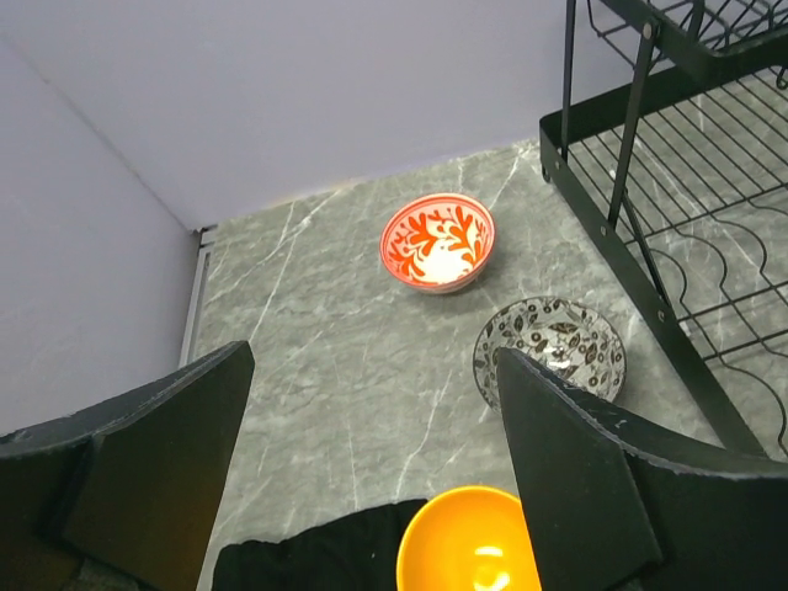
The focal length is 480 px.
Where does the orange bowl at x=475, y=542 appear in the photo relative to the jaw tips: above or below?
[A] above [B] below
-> B
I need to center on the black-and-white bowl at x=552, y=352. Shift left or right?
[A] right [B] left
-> A
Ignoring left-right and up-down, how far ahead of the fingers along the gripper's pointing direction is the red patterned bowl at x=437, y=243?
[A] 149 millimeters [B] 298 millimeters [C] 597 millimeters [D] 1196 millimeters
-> B
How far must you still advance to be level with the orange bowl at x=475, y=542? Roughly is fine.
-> 7 millimeters
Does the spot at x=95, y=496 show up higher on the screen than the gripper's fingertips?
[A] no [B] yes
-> A
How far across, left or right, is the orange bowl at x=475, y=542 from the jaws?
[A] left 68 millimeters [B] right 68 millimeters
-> B
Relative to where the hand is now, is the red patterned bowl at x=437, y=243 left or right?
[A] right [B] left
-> A
